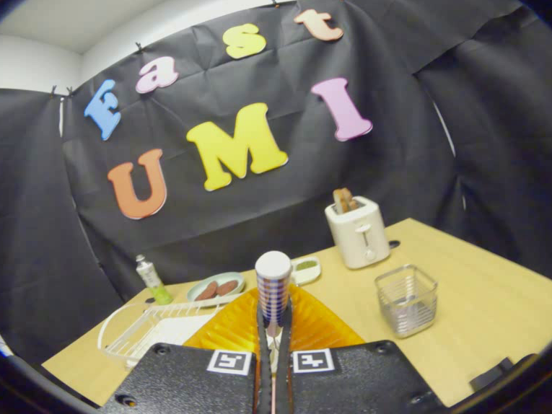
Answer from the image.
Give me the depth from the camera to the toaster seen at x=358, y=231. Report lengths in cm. 51.6 cm
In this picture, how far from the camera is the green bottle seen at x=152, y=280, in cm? 62.9 cm
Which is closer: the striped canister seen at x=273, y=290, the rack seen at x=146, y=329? the striped canister
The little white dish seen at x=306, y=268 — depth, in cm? 62.7 cm
